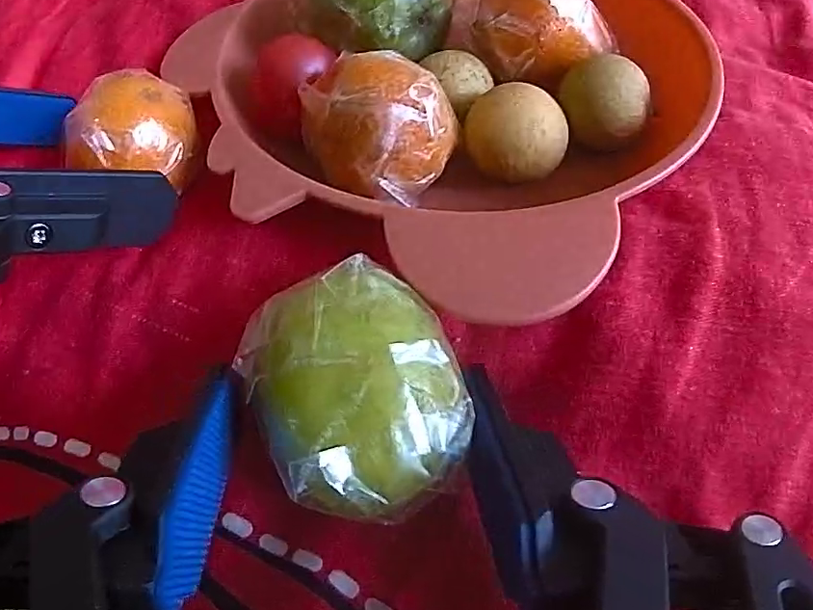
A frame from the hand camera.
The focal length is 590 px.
**Which object has the greater depth, the wrapped green fruit or the bowl?**
The bowl.

**Tell me how wide the wrapped green fruit is.**
3.7 centimeters.

**Please compute the straight-line distance between the bowl at x=671, y=32 and the wrapped green fruit at x=358, y=403.**
13.6 centimeters.

